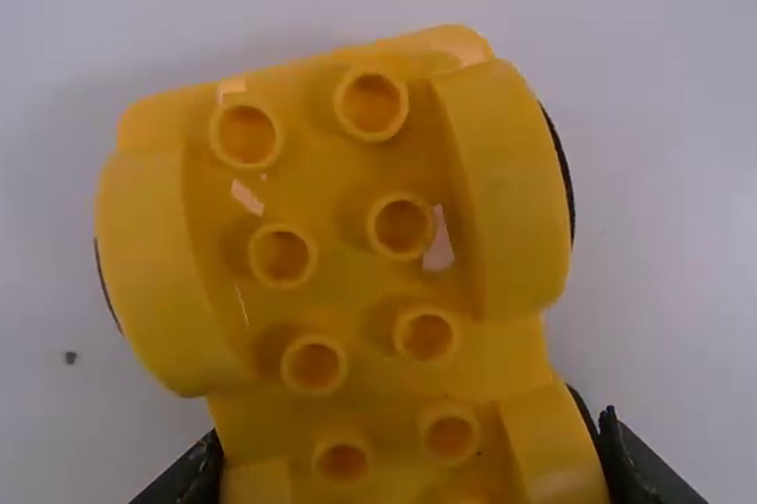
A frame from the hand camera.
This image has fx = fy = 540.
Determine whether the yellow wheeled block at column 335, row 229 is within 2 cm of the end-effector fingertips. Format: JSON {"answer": false}
